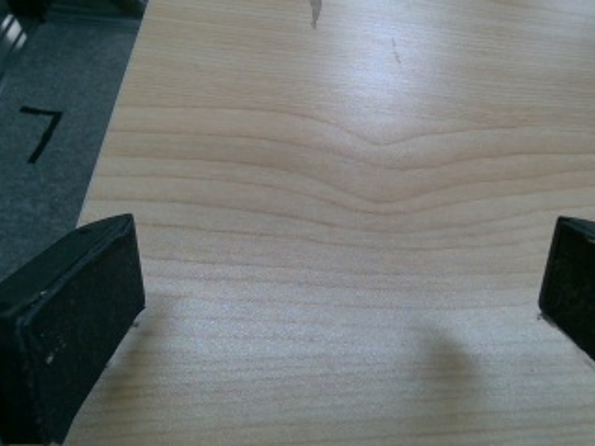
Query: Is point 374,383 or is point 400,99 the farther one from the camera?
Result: Point 400,99.
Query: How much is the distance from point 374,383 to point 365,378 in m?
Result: 0.003 m.
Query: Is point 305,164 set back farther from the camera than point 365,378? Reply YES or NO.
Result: YES.
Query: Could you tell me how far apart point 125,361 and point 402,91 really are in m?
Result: 0.135 m.
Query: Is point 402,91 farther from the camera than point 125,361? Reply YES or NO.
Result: YES.
